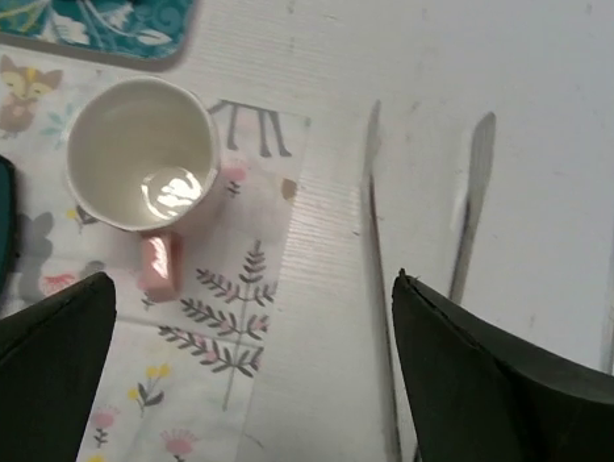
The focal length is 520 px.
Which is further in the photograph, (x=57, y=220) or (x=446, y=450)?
(x=57, y=220)

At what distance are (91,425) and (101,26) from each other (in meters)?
0.293

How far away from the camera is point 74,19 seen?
0.383 meters

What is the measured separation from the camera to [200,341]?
1.176 feet

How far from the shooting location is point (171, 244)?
0.892 ft

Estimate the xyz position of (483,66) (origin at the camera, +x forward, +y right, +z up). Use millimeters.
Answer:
(412, 138, 130)

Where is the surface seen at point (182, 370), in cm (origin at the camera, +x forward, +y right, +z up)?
(35.4, -8.7, -9.7)

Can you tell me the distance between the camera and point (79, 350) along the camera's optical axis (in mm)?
120

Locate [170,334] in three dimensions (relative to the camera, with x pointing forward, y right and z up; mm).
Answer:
(357, -96, -73)

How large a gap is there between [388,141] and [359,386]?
0.181m

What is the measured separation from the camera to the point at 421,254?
0.384 meters

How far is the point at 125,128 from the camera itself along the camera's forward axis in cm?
27.4

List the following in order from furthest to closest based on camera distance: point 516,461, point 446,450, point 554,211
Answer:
point 554,211 → point 446,450 → point 516,461

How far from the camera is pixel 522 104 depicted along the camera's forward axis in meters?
0.410

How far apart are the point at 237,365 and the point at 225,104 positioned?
0.629 feet

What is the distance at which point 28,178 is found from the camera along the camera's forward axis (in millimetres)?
363

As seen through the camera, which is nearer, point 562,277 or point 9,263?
point 9,263

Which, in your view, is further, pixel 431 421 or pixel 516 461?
pixel 431 421

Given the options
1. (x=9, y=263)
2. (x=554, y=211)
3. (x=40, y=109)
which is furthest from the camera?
(x=554, y=211)

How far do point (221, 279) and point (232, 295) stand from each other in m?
0.014

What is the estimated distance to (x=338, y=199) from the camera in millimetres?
384

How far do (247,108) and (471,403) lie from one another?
0.326m

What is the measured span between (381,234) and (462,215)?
0.063 meters
